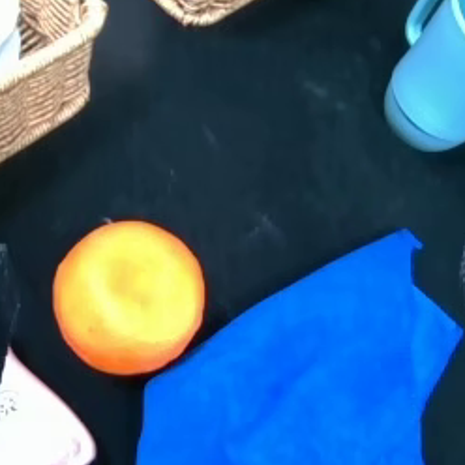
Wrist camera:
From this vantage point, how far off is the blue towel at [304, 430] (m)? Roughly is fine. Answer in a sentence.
Looking through the camera, the blue towel at [304, 430] is about 0.29 m away.
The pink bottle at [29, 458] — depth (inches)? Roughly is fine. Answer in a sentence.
The pink bottle at [29, 458] lies at roughly 10 in from the camera.
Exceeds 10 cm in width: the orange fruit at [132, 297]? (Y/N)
N
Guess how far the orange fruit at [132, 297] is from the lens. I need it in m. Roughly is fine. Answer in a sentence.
The distance between the lens and the orange fruit at [132, 297] is 0.28 m.
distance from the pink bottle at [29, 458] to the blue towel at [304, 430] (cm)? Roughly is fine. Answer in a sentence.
The distance from the pink bottle at [29, 458] to the blue towel at [304, 430] is 13 cm.
